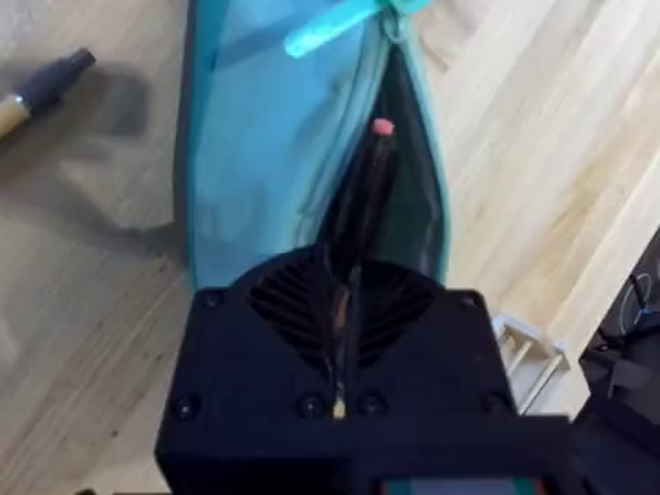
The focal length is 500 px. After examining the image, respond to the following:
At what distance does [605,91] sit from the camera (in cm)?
42.4

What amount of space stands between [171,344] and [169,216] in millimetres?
70

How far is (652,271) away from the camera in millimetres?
2300

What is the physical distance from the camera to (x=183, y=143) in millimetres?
248

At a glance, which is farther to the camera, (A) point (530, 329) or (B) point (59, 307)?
(A) point (530, 329)

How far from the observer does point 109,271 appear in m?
0.245

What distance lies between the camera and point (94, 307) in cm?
24.6

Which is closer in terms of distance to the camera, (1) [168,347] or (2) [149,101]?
(2) [149,101]

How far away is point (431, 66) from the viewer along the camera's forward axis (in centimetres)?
31.6

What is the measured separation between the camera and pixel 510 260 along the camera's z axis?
1.360 feet

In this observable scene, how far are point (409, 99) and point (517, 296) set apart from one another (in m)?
0.292

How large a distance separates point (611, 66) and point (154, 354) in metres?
0.418

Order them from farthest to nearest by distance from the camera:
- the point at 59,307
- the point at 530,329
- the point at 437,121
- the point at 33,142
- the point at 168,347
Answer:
the point at 530,329, the point at 437,121, the point at 168,347, the point at 59,307, the point at 33,142

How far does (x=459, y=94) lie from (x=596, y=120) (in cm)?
16.9

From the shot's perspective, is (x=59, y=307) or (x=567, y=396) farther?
(x=567, y=396)

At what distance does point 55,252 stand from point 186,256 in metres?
0.060

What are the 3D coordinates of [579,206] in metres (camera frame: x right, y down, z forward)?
(0.224, -0.037, 0.449)

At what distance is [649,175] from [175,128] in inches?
18.80

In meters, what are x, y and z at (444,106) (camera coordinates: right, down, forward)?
(0.076, -0.093, 0.331)

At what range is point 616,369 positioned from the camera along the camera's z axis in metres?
1.196

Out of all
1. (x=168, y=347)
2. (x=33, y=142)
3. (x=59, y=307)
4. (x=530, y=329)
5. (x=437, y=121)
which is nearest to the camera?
(x=33, y=142)

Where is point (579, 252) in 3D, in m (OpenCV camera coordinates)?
(0.234, 0.004, 0.470)

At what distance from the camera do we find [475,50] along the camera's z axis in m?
0.332
